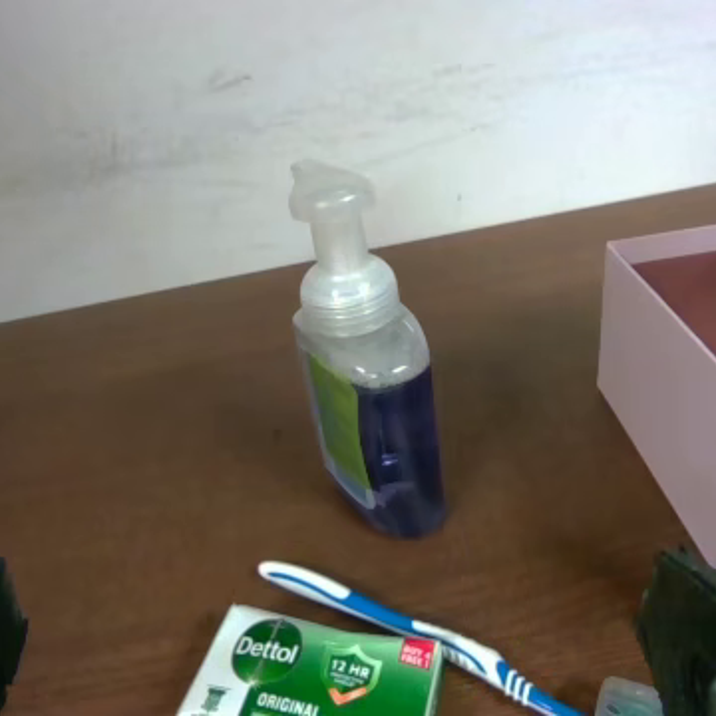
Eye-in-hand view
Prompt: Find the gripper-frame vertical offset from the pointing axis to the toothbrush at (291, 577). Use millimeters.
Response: down 148 millimeters

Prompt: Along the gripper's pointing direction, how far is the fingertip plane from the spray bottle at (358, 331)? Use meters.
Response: 0.165 meters

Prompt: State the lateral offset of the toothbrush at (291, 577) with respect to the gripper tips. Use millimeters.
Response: left 20 millimeters

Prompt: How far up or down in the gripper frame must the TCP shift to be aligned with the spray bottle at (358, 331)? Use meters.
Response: down 0.030 meters

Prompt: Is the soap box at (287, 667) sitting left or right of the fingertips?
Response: left

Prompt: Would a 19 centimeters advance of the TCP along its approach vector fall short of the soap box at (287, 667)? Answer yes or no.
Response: no

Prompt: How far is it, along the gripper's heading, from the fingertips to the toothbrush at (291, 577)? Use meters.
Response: 0.151 meters

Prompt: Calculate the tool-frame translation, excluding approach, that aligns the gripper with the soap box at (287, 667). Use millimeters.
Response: left 17 millimeters, then down 132 millimeters

